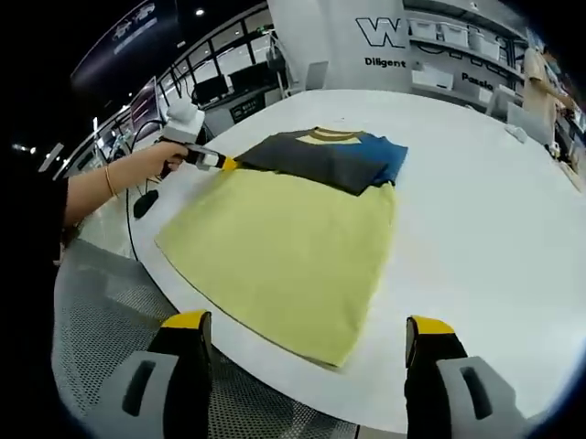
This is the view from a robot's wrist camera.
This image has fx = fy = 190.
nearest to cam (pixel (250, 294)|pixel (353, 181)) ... pixel (250, 294)
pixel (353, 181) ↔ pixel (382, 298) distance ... 177 mm
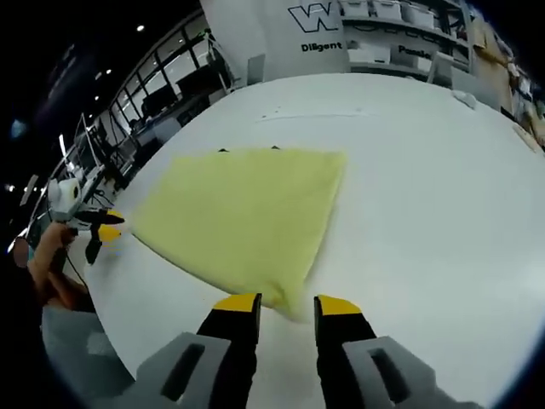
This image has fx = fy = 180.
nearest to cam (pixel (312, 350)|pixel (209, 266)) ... pixel (312, 350)
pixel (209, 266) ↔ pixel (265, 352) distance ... 109 mm
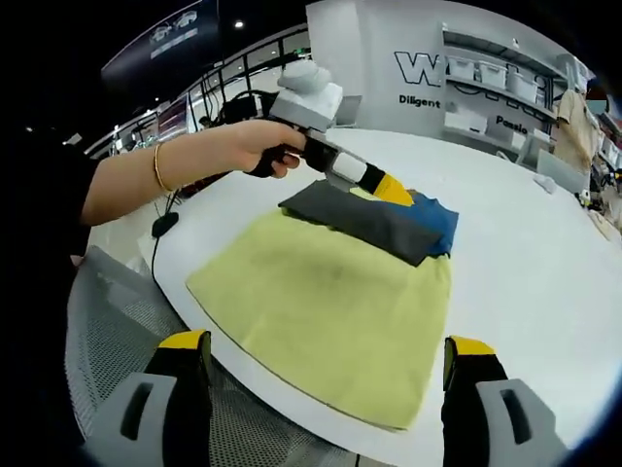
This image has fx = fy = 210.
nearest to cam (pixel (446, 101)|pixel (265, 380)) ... pixel (265, 380)
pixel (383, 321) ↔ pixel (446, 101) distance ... 2123 mm
